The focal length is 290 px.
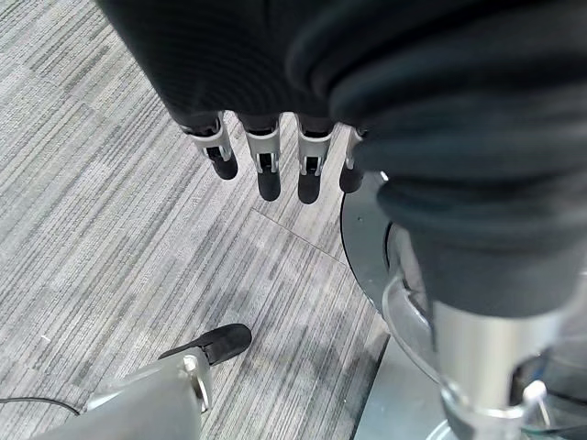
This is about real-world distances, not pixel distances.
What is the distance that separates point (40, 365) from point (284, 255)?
46.1 cm

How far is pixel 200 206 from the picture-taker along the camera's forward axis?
597 mm

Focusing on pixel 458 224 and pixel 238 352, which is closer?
pixel 458 224

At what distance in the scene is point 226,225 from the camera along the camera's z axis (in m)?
0.609

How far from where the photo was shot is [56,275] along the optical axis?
49.9cm

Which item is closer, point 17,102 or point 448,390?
point 448,390

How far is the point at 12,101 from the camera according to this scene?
0.515m

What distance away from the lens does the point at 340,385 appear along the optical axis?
25.43 inches

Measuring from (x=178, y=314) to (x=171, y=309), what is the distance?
16 mm

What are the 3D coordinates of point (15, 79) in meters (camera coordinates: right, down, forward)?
(-0.524, -0.291, 0.522)

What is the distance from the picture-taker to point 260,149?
14.6 cm

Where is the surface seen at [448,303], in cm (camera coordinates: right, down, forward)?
(3.2, 1.4, 6.2)

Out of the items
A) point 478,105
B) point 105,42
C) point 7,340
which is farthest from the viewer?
point 105,42

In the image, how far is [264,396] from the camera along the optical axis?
58.4 cm

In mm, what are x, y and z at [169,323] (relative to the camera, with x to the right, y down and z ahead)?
(-245, 163, 543)

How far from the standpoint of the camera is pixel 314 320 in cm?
64.6

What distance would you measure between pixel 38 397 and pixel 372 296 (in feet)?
1.831

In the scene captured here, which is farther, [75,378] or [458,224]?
[75,378]

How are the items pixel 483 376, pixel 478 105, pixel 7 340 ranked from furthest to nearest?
1. pixel 7 340
2. pixel 483 376
3. pixel 478 105

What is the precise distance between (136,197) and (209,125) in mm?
536

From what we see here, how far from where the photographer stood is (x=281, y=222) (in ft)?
2.145

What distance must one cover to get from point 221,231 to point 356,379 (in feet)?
1.484
